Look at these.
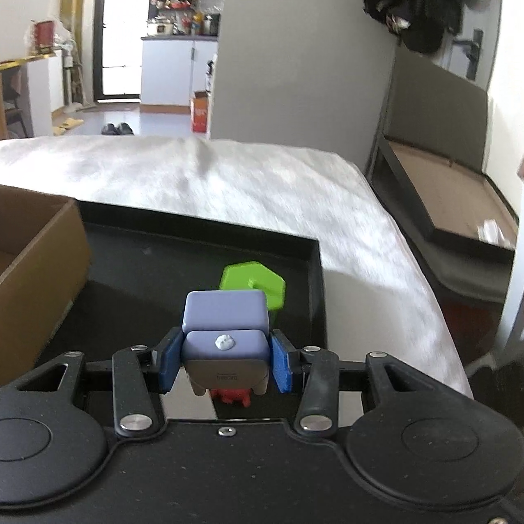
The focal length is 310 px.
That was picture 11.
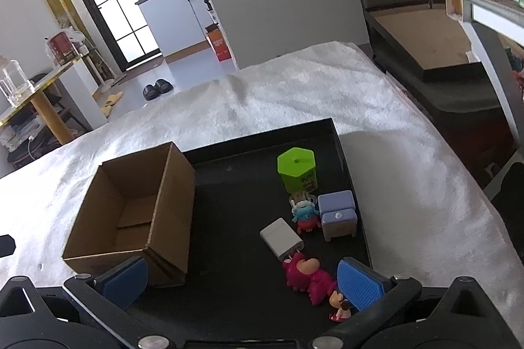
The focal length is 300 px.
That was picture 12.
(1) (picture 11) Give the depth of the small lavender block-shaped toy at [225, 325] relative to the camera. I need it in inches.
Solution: Approx. 4.8 in.
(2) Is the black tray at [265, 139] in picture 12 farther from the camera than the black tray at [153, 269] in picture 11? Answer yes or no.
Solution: Yes.
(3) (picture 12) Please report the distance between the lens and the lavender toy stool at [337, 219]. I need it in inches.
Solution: Approx. 12.0 in.
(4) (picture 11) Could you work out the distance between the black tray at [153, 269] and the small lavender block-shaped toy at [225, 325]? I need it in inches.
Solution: Approx. 7.6 in.
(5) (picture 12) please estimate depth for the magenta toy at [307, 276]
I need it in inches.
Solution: Approx. 11.2 in.
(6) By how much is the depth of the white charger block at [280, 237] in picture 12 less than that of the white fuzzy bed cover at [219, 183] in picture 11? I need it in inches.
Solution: 5.6 in.
